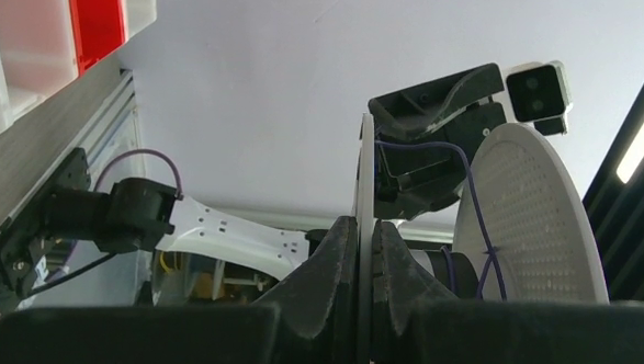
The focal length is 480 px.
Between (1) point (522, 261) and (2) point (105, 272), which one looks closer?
(1) point (522, 261)

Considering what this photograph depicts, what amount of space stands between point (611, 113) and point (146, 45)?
0.857 m

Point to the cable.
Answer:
[487,241]

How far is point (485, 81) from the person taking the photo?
0.332 m

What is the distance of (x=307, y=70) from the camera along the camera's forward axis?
0.829 meters

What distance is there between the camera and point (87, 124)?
0.709 metres

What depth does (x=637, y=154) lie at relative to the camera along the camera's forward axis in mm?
2557

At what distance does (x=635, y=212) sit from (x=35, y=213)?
2915 millimetres

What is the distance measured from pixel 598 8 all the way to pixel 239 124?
0.662m

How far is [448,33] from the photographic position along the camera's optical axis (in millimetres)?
776

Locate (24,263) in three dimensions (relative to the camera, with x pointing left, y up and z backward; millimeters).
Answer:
(338, -93, -579)

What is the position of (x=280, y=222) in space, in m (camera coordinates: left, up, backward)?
(0.085, -0.084, -1.028)

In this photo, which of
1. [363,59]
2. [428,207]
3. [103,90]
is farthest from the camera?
[363,59]

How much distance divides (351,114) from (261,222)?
313 millimetres

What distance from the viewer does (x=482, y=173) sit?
23.1 cm

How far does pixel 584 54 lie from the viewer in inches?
30.94

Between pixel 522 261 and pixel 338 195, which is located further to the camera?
pixel 338 195

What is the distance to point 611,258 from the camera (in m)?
2.783
